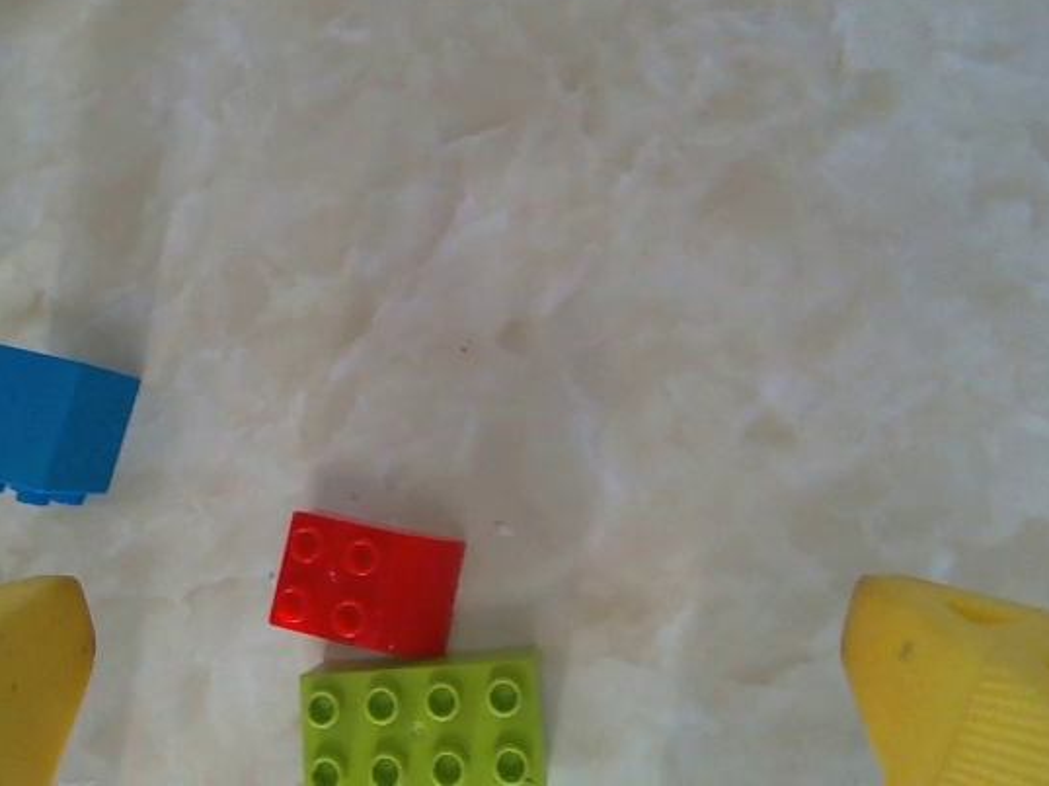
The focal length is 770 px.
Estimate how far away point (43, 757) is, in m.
0.086
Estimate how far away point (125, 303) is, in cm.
26.1
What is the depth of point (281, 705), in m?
0.223
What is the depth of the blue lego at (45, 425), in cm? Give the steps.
Physical size ~ 4.2 cm
Edges: (24, 503), (64, 360)
Size in the image = sqrt((64 - 24)**2 + (503 - 360)**2) = 148 px
Distance from the camera = focal length * physical size / size in the image = 770 * 4.2 / 148 = 21.9 cm
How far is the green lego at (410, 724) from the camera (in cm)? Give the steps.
Physical size ~ 6.3 cm
Edges: (302, 730), (541, 717)
Size in the image = sqrt((541 - 302)**2 + (730 - 717)**2) = 239 px
Distance from the camera = focal length * physical size / size in the image = 770 * 6.3 / 239 = 20.3 cm
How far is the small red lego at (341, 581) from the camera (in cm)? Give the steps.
Physical size ~ 4.9 cm
Edges: (281, 570), (453, 603)
Size in the image = sqrt((453 - 281)**2 + (603 - 570)**2) = 175 px
Distance from the camera = focal length * physical size / size in the image = 770 * 4.9 / 175 = 21.6 cm
